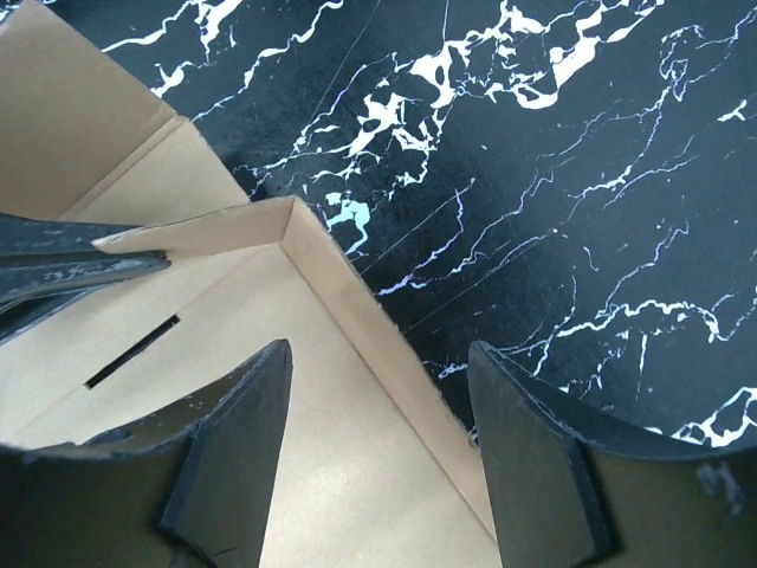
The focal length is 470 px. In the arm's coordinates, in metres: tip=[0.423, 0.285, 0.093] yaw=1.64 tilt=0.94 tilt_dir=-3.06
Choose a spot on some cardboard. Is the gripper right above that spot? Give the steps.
Cardboard: pixel (382, 484)
Going straight down, the gripper lands at: (383, 339)
Offset right in the picture ≈ -0.001 m
Offset up in the picture ≈ -0.066 m
Picture right, in the arm's axes = (cos(yaw), sin(yaw)) = (cos(1.64), sin(1.64)) = (-0.069, 0.998)
Picture up, in the arm's axes = (-sin(yaw), cos(yaw)) = (-0.998, -0.069)
Move = offset right × picture right + offset up × picture up = -0.001 × (-0.069, 0.998) + (-0.066) × (-0.998, -0.069) = (0.066, 0.004) m
Target = tip + move = (0.423, 0.285) + (0.066, 0.004) = (0.489, 0.289) m
Distance to move = √(0.066² + 0.004²) = 0.066 m
Lined up (within 0.02 m)? 0.066 ≥ 0.02, so no
